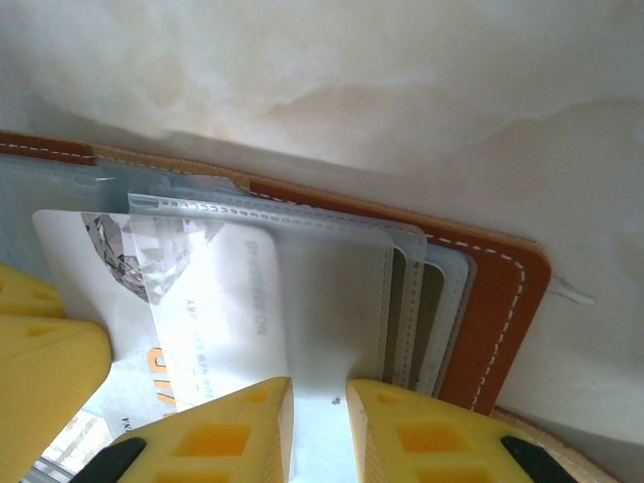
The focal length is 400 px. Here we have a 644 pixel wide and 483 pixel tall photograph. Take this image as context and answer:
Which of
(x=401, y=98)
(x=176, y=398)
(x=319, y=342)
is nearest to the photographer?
(x=401, y=98)

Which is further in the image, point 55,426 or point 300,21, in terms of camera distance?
point 55,426

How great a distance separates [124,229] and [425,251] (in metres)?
0.060

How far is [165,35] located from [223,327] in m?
0.061

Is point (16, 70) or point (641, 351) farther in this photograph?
point (16, 70)

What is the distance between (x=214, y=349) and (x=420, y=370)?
0.047 metres

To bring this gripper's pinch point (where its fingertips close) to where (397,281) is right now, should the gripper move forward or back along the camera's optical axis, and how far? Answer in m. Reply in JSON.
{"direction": "back", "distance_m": 0.021}

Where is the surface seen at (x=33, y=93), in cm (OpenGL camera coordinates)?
(-7.3, 3.9, -9.9)

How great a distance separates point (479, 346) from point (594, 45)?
5.2 cm

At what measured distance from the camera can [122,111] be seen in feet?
0.296

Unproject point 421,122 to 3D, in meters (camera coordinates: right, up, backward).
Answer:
(0.016, 0.020, -0.065)

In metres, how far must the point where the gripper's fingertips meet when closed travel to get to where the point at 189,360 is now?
0.034

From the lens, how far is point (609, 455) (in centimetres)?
8.0

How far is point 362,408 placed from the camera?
0.244 ft

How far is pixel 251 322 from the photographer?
0.086 metres

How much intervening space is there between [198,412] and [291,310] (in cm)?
2.6

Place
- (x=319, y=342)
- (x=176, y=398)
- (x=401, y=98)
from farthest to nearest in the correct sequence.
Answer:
(x=176, y=398), (x=319, y=342), (x=401, y=98)

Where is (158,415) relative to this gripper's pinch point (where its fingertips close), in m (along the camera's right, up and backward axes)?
(-0.048, -0.013, -0.019)

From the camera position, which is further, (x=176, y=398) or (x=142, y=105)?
(x=176, y=398)

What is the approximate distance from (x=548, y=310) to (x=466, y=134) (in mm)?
36

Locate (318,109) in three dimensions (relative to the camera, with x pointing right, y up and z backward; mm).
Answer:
(-1, 24, -71)

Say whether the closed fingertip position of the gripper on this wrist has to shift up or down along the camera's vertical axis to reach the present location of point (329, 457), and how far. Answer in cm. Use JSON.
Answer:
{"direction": "down", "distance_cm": 2.1}

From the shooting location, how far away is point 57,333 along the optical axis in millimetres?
86

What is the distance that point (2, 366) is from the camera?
7.2cm

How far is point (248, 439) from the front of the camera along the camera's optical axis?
0.216 ft

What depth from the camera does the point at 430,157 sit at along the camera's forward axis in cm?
6.7

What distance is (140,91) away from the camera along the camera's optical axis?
0.279ft
